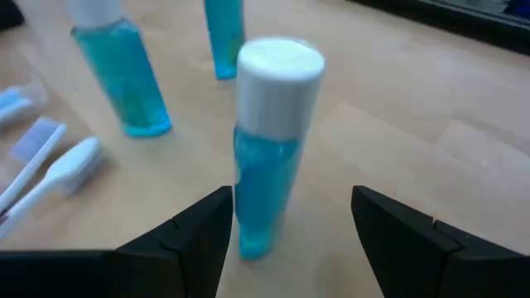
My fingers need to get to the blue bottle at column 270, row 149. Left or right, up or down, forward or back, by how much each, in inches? 0.4 in left, then 1.1 in up, then 0.8 in back
